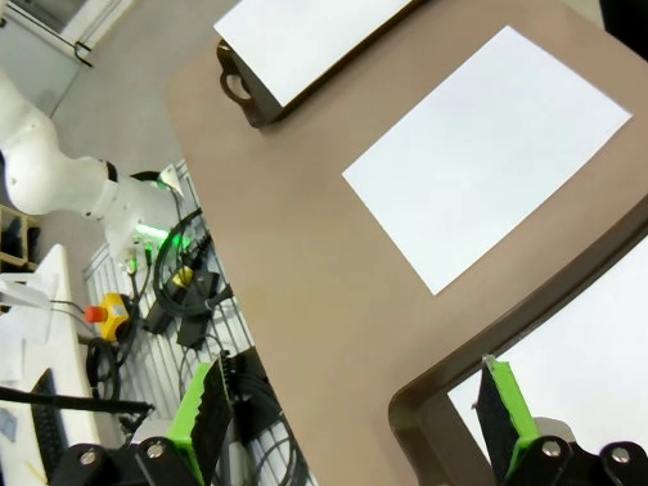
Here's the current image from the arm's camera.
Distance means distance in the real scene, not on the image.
- est. distance the spot at (405, 194) to the spot at (525, 311): 201 millimetres
- viewer distance to the spot at (449, 108): 538 millimetres
- the spot at (525, 311) distance from lens: 407 millimetres
